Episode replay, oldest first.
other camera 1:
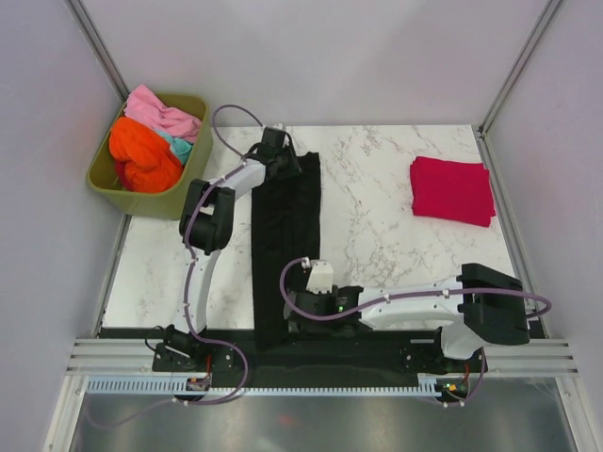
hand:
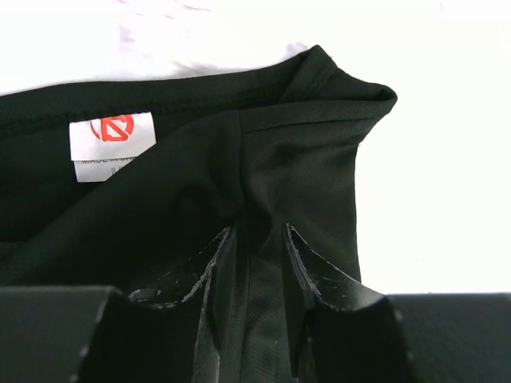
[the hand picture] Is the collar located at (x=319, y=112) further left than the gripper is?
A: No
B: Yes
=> A: No
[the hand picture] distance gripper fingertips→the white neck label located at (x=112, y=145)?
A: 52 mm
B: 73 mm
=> B: 73 mm
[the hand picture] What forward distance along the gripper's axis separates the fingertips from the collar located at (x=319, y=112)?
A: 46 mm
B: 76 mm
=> A: 46 mm
